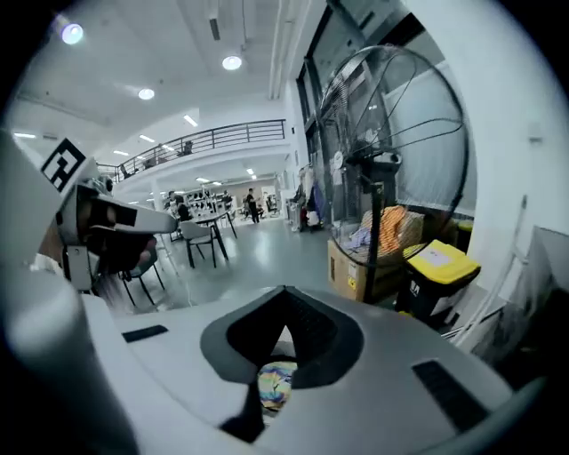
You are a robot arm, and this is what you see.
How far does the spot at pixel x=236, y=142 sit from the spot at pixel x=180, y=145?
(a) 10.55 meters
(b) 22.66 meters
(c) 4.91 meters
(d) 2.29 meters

d

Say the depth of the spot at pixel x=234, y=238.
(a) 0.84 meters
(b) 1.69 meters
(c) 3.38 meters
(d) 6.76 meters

c

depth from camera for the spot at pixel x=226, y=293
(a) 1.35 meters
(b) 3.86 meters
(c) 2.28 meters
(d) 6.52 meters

a

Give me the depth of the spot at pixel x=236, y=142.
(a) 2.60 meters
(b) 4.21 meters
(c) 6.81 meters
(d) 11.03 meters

b

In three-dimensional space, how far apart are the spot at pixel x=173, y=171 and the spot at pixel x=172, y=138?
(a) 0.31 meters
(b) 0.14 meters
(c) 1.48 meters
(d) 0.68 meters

c

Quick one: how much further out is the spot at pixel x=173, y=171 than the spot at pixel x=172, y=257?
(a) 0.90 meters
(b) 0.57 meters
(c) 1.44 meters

c

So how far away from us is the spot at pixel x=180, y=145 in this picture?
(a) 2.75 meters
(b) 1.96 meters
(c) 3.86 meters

c

